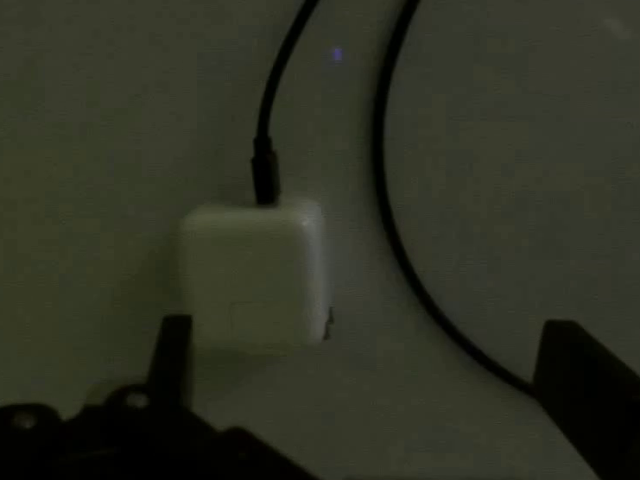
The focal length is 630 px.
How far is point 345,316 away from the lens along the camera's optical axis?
0.225 m

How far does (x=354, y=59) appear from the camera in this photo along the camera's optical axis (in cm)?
20.2

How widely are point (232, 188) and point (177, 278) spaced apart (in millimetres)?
41

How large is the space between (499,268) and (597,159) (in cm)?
4.3

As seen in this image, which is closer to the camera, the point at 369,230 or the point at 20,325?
the point at 369,230

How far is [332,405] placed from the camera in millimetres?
235

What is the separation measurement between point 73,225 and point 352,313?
0.109 metres

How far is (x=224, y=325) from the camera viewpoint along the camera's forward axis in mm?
192

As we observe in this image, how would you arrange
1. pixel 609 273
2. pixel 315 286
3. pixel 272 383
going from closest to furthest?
1. pixel 315 286
2. pixel 609 273
3. pixel 272 383

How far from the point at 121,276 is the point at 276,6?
111 mm

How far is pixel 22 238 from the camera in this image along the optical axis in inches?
9.27

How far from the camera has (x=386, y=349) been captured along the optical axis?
0.743 ft

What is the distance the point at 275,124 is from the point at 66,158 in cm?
7.9

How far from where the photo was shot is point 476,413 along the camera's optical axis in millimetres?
229

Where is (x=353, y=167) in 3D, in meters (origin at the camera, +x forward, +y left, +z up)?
(0.211, -0.011, 0.023)

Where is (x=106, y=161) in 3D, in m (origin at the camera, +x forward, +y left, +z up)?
(0.222, 0.076, 0.028)

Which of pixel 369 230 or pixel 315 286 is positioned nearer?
pixel 315 286

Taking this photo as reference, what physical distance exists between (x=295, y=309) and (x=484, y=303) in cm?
6.8

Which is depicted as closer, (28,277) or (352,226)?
(352,226)

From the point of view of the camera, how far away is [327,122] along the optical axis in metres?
0.208

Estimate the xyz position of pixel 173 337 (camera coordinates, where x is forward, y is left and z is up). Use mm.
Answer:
(139, 33, -22)

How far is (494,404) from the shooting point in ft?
0.744

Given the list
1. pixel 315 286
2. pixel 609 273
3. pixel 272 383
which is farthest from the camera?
pixel 272 383
